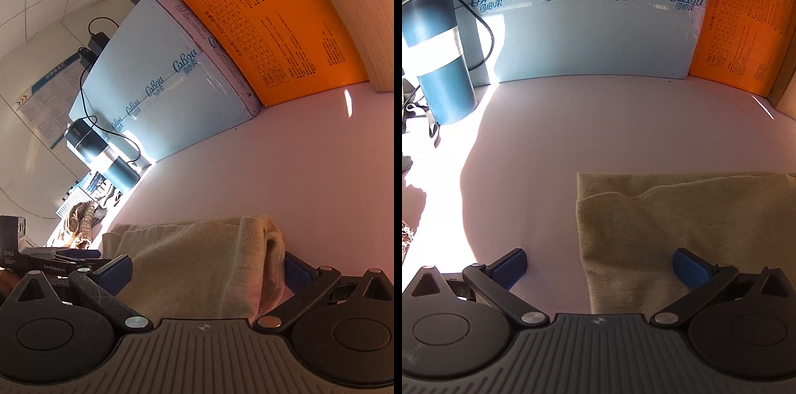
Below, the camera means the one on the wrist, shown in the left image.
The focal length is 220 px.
A straight line from the cloth @ 195,251 to point 50,159 would be 97 inches long.
The actual distance between point 179,69 and point 144,159 is close to 11 inches.
Taking depth into account, point 167,12 and point 160,307 are 15 inches apart.
The picture puts the cloth @ 195,251 at a depth of 7 inches.
As the crow flies, point 17,122 to point 316,183 is 106 inches.
The z-distance from the camera to point 17,122 is 69 inches.
Taking point 160,307 as the reference, point 179,69 is farther away by 7 inches.
The distance between the lens and point 144,159 is 23 inches.
